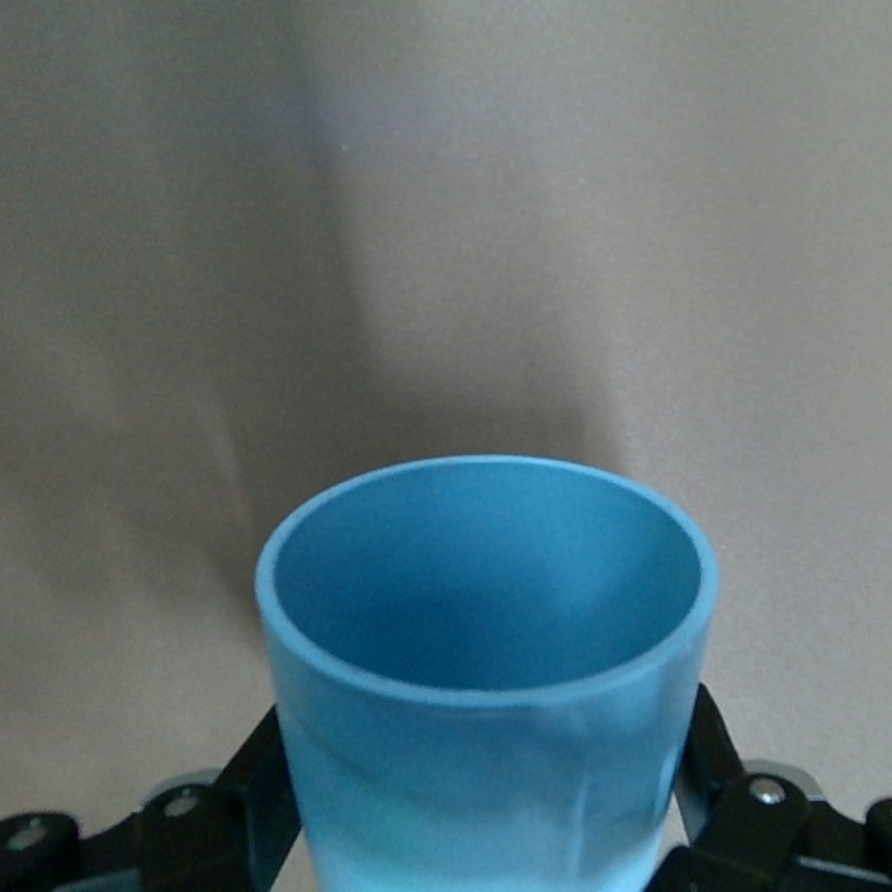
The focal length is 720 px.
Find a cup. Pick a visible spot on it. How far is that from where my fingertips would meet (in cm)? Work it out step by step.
Where the fingertips would meet: at (496, 710), depth ≈ 16.4 cm
Cup: at (487, 621), depth ≈ 16.2 cm
Ahead = object depth - fingertip depth = 16.2 - 16.4 = -0.2 cm
Right of the fingertips ≈ -0.2 cm
Down from the fingertips ≈ -2.1 cm
Total distance = √(ahead² + right² + down²) = √((-0.2)² + (-0.2)² + (-2.1)²) = 2.1 cm
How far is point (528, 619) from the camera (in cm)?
16.1
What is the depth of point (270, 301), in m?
0.17
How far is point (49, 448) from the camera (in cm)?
16.5
